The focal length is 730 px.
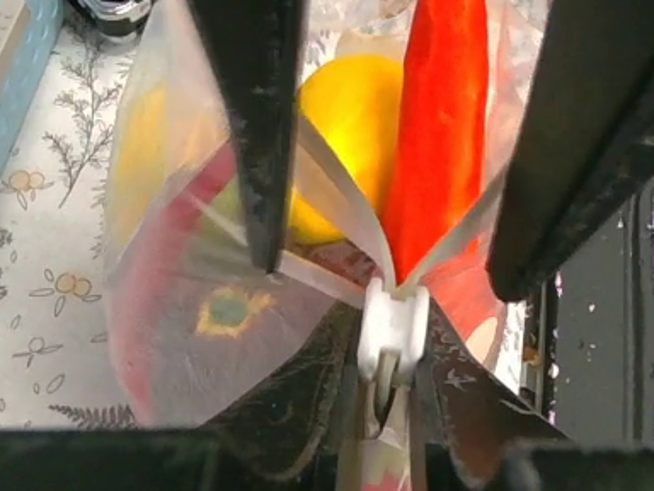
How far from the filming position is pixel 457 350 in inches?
4.38

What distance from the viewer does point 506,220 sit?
12.4 centimetres

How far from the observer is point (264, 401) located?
0.302ft

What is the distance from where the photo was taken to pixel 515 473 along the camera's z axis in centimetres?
3.3

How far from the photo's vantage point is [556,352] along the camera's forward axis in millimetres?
381

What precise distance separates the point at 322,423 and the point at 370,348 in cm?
3.9

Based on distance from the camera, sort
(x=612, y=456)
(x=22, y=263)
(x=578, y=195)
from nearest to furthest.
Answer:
(x=612, y=456), (x=578, y=195), (x=22, y=263)

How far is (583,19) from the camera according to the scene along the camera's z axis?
98mm

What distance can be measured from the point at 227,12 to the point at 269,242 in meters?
0.046

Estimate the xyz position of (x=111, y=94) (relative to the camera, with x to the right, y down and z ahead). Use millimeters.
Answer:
(-116, -82, 407)

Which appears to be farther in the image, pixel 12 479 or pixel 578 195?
pixel 578 195

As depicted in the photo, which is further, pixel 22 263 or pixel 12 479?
pixel 22 263

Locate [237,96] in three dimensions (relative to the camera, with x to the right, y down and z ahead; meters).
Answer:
(-0.011, -0.019, 0.092)

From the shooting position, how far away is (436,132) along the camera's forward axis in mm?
163

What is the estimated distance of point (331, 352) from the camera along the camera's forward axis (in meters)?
0.111

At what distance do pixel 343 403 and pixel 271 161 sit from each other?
34 millimetres

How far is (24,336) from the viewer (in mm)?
356

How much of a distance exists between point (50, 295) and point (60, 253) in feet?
0.072

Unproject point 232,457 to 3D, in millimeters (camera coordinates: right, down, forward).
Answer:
(-4, 10, 36)

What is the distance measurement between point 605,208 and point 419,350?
3.7 cm

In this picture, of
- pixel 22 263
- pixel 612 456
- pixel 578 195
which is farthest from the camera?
pixel 22 263
